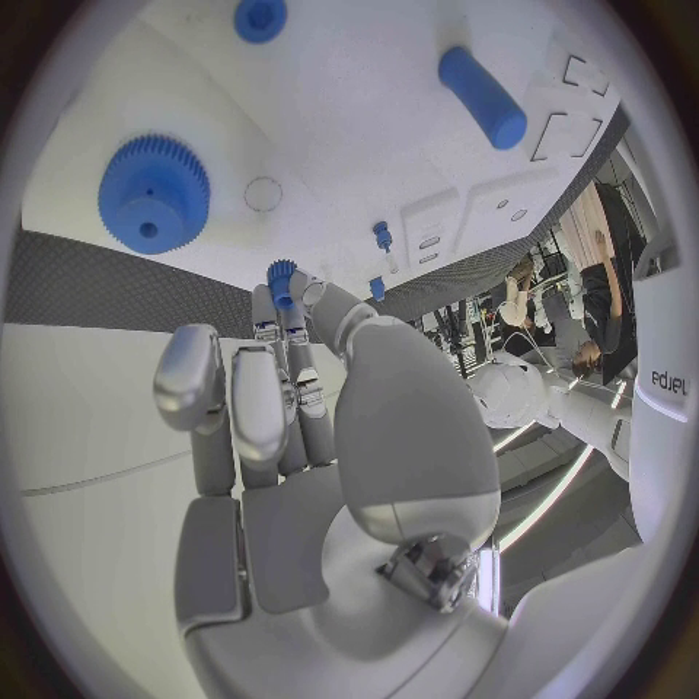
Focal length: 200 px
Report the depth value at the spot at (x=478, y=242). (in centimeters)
roughly 21.7 cm
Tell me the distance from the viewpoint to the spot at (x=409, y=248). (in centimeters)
roughly 20.3 cm
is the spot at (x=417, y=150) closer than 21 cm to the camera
yes
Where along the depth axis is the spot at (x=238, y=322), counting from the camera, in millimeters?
roughly 272 mm
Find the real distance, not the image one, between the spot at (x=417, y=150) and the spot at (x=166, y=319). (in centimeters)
roughly 28.2 cm
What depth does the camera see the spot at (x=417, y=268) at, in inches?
roughly 10.1 in
